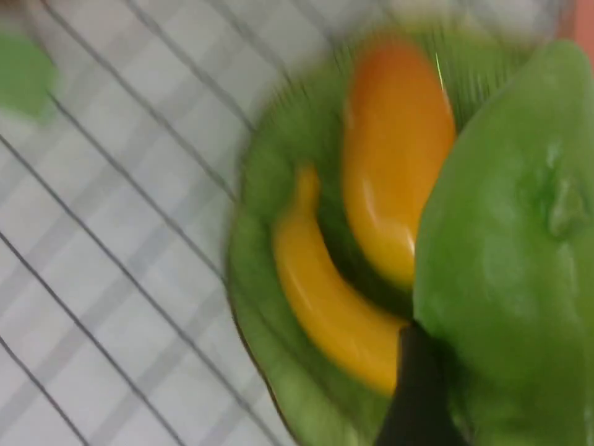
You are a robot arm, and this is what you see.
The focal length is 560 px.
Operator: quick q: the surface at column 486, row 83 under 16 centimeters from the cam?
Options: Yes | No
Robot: No
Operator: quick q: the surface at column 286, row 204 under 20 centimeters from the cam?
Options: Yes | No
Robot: No
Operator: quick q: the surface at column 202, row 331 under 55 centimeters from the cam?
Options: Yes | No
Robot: Yes
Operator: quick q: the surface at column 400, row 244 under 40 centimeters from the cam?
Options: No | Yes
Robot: Yes
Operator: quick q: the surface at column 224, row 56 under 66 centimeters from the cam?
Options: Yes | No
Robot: Yes
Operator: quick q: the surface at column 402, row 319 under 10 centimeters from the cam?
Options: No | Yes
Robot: No
